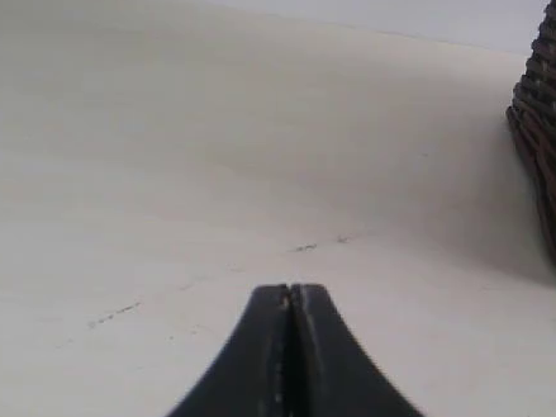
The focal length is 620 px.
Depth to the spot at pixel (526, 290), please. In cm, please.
36.9
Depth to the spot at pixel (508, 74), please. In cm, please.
59.1
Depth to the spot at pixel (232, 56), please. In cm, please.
56.1
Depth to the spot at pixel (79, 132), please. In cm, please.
44.5
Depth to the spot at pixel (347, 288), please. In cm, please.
35.6
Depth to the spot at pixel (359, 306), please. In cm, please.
34.7
